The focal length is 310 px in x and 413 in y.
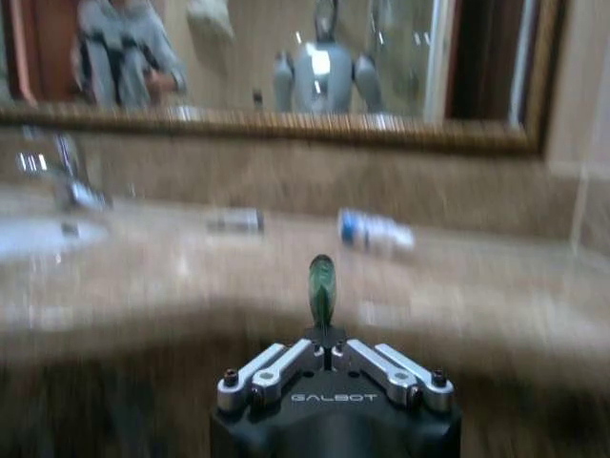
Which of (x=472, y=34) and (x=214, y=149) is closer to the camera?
(x=214, y=149)

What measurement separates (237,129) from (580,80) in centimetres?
73.6

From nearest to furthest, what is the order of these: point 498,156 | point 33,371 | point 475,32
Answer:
point 33,371 → point 498,156 → point 475,32

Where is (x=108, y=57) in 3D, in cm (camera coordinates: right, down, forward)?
(-93.8, -62.2, 144.6)

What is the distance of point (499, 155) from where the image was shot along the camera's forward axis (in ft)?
2.123

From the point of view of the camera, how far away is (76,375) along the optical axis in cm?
32.1

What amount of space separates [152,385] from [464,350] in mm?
354

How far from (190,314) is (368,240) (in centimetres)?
32.3

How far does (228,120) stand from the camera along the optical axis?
2.387ft

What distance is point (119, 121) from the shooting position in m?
0.781

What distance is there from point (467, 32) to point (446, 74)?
0.202 meters

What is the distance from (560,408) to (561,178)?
45.3cm

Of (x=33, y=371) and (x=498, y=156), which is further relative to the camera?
(x=498, y=156)

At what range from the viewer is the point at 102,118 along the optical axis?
2.586ft

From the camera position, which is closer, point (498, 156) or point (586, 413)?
point (586, 413)

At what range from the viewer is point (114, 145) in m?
0.797

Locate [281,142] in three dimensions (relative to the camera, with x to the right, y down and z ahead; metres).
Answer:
(-0.060, -0.160, 0.721)

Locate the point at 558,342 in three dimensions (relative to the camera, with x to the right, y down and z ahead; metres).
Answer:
(0.266, 0.086, 0.326)

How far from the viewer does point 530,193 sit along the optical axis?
64.2 centimetres

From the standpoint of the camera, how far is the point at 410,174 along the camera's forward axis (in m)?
0.679

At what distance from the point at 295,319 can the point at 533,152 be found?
1.924 ft

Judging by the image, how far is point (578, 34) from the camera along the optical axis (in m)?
0.628

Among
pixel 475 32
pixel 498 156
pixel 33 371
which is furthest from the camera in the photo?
pixel 475 32
